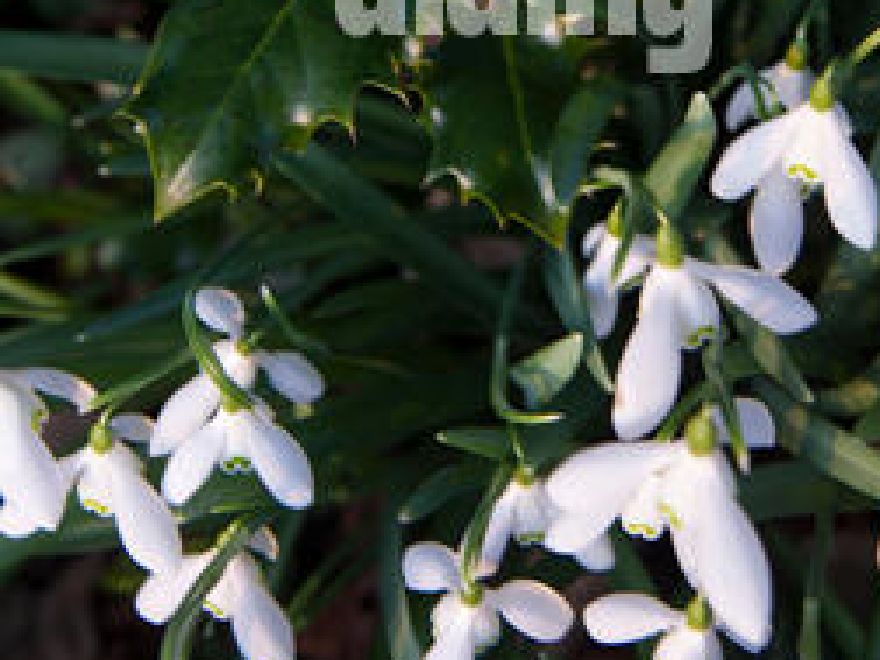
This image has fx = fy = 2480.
1. Quick one: depth of the holly leaf @ column 260, row 26?
332 mm.
2. how long is the thing, the white snowdrop petal @ column 721, row 550
25 mm.
3. What's the grasp width for the white snowdrop petal @ column 721, row 550?
9 mm.
4. In the actual world, the white snowdrop petal @ column 721, row 550 is how far from the holly leaf @ column 260, row 26?
93 mm.
